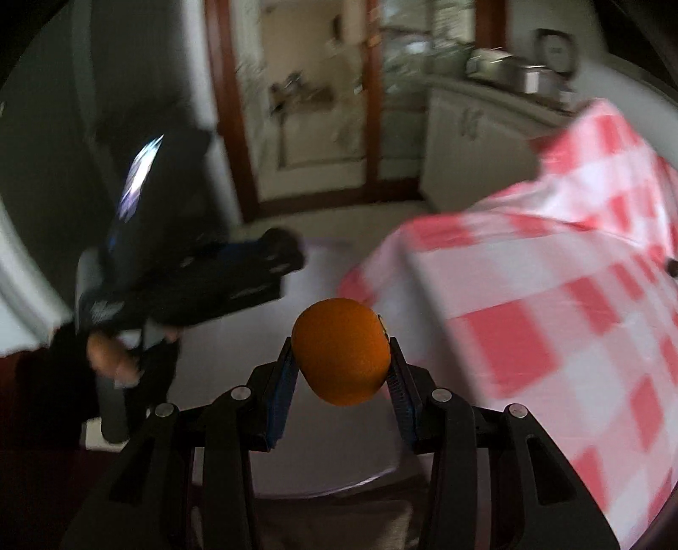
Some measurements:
From the point at (332, 132) to the orange at (341, 355) it is 2.7m.
A straight line from the point at (226, 419) to the point at (367, 117) would be 1.5m long.
From where the picture was taken, the point at (367, 117) is about 1.3m away.
From the lens, the orange at (341, 355) is about 0.1m away.
Along the camera's viewing axis, the point at (332, 132) is 2.3m out.
The z-distance from the camera to the point at (396, 132) is 1.3m.
Relative to the camera, the point at (308, 194) sits at a depth of 1.7m.
